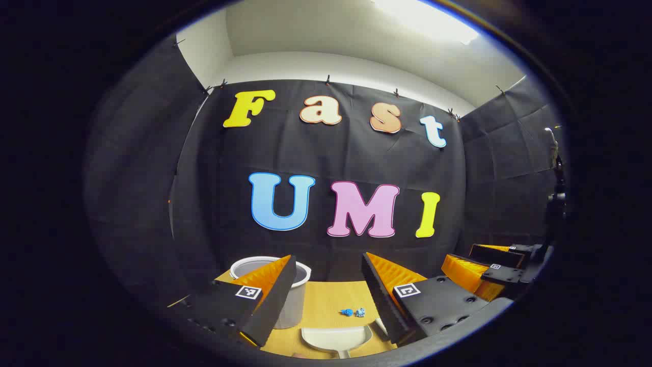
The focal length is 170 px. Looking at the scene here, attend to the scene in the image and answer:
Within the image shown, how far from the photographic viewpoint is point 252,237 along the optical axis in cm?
53.8

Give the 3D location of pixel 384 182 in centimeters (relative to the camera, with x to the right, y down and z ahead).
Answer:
(22.5, -1.6, 59.1)

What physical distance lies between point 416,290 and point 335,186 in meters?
0.519

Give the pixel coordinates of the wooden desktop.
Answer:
(326, 306)

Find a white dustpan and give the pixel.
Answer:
(336, 339)

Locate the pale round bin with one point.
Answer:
[293, 306]

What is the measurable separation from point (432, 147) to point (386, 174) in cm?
30.4

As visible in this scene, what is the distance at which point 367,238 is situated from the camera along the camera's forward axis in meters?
0.574

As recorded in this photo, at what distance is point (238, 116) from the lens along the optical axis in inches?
22.33

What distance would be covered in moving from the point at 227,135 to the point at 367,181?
0.595 meters

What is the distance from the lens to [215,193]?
1.756 ft

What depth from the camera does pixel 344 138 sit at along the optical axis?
23.15 inches

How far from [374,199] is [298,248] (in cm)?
34.8

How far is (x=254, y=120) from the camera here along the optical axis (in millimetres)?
565

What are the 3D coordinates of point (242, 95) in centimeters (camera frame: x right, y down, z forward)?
(-38.6, -48.2, 57.4)

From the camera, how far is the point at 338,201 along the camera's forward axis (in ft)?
1.881

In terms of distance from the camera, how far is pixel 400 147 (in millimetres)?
605
